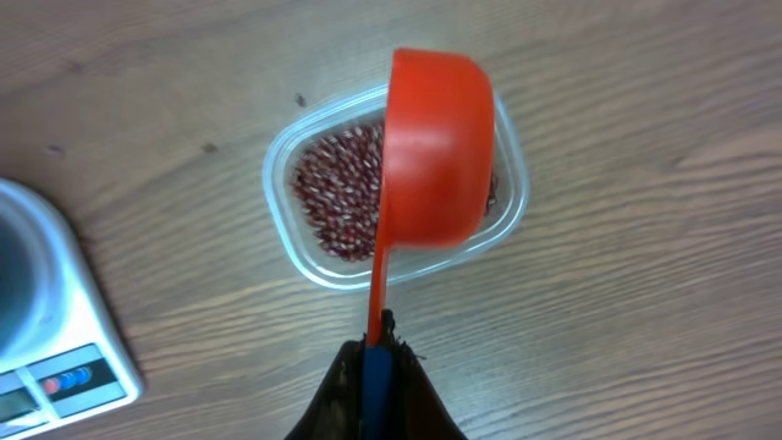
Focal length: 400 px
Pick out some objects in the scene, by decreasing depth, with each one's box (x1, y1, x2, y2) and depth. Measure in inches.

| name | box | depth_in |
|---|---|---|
| white kitchen scale | [0, 178, 142, 440] | 12.7 |
| gray bowl | [0, 178, 66, 361] | 11.4 |
| red bean | [291, 120, 497, 262] | 10.8 |
| clear plastic container | [261, 84, 530, 290] | 10.0 |

